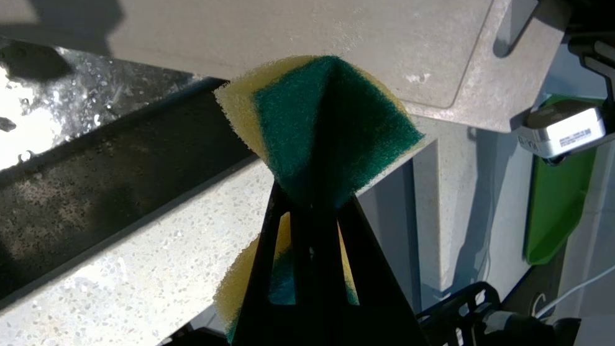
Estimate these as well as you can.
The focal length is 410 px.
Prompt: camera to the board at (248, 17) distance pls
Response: 25.0 cm or so.

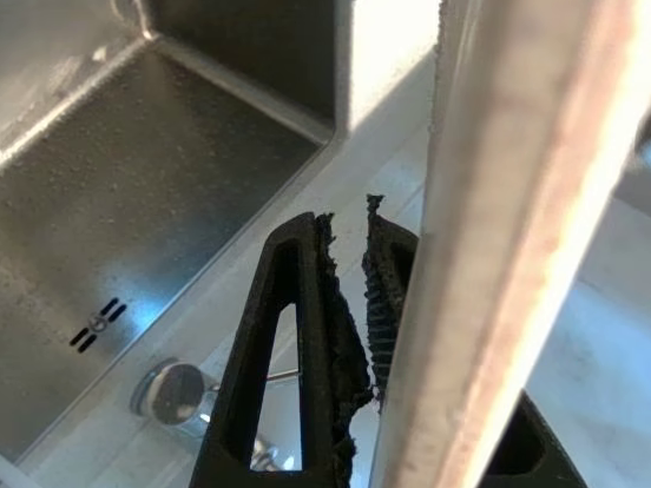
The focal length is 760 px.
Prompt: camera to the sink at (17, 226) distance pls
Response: 59.6 cm or so.

